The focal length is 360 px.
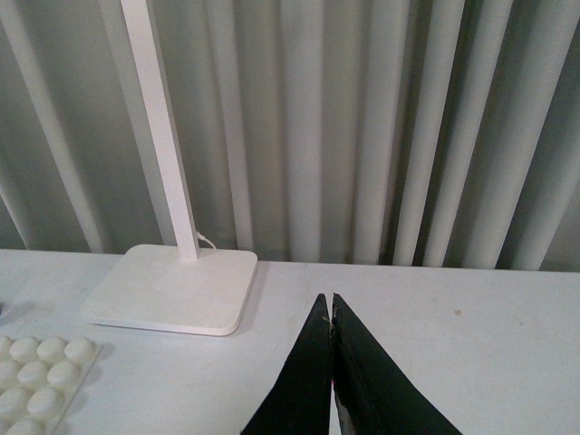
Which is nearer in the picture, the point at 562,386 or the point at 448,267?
the point at 562,386

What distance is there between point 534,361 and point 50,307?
0.58 metres

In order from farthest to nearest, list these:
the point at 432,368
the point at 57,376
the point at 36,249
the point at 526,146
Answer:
the point at 36,249, the point at 526,146, the point at 432,368, the point at 57,376

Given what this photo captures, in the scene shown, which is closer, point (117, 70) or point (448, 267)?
point (117, 70)

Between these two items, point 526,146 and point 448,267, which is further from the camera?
point 448,267

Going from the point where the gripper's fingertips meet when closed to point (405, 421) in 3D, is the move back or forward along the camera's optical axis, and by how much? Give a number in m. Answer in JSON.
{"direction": "back", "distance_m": 0.042}

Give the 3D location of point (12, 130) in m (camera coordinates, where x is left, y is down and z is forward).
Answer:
(0.417, -0.136, 0.536)

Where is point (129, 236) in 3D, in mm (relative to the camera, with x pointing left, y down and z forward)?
(282, 25, 630)

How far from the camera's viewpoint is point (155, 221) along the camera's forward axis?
60.4cm

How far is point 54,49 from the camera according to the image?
475mm

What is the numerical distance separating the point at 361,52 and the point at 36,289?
53.7 cm

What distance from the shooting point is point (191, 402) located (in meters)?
0.35

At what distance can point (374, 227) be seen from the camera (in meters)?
0.54

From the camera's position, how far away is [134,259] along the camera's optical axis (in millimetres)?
528

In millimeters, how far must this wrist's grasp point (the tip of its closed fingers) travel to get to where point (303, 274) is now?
425

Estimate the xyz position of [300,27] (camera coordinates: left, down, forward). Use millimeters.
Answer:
(-12, -231, 427)

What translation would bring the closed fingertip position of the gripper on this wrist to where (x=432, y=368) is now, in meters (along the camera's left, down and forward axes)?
(-0.144, 0.134, 0.283)

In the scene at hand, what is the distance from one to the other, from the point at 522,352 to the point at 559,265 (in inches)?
8.93

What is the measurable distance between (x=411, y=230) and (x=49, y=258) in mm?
553

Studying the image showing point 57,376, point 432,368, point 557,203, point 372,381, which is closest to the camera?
point 372,381

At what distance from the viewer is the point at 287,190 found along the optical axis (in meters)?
0.55

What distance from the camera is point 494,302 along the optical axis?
0.47 m

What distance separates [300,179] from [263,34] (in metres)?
0.20

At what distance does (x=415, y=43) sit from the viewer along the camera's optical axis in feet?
1.44

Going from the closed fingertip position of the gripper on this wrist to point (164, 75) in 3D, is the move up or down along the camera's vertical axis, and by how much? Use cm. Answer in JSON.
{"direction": "up", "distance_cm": 18.3}

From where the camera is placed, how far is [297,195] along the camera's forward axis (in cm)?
53.7

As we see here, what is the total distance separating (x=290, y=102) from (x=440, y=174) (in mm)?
226
